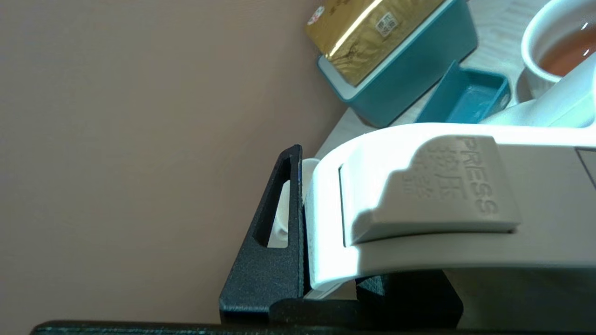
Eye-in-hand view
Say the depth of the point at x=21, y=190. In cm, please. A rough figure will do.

34 centimetres

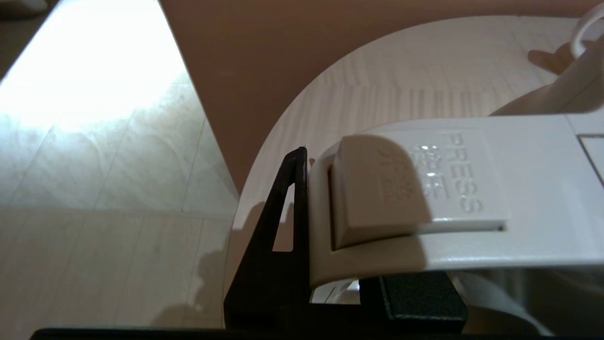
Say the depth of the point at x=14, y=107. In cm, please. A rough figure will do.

140 centimetres

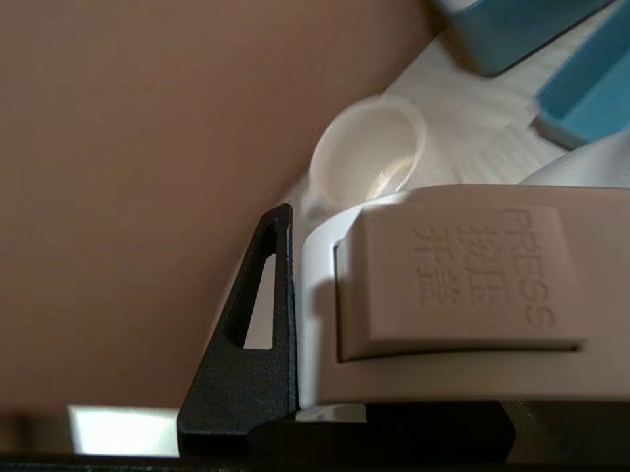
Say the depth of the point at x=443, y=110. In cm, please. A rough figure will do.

41 centimetres

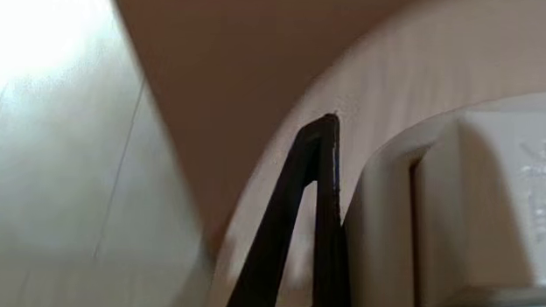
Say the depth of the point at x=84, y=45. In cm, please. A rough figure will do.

156 centimetres

